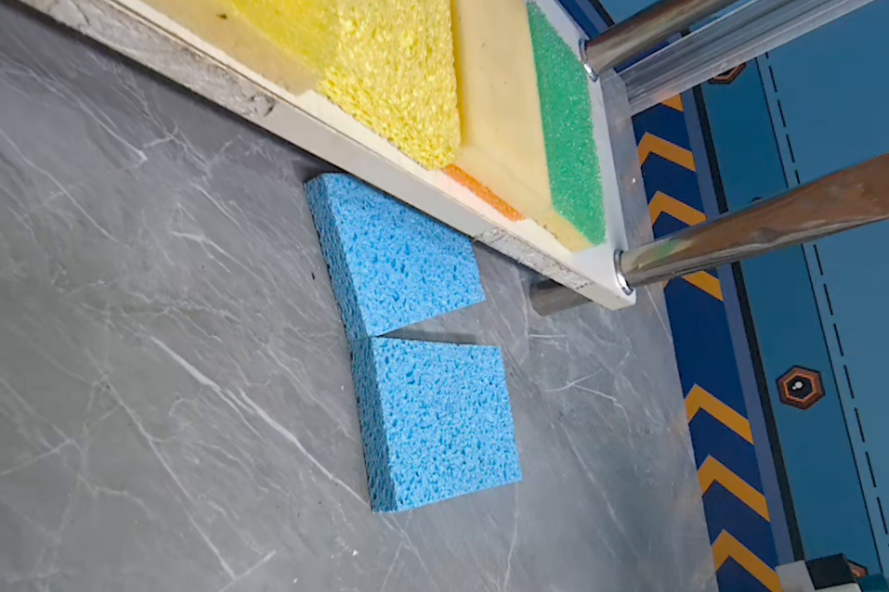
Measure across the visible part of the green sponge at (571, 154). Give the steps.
Physical size ≈ 11.9 cm
Edge pixels: (556, 30), (582, 238)
Apparent size = √((582 − 556)² + (238 − 30)²) = 210 px
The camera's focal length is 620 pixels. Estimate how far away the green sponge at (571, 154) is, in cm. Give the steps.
Distance from the camera = focal length × physical size / apparent size = 620 × 11.9 / 210 = 35.1 cm
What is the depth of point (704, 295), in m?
0.77
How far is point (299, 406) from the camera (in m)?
0.27
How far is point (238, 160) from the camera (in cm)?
27.2
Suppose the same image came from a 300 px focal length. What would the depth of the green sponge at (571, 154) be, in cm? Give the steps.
Distance from the camera = focal length × physical size / apparent size = 300 × 11.9 / 210 = 17.0 cm
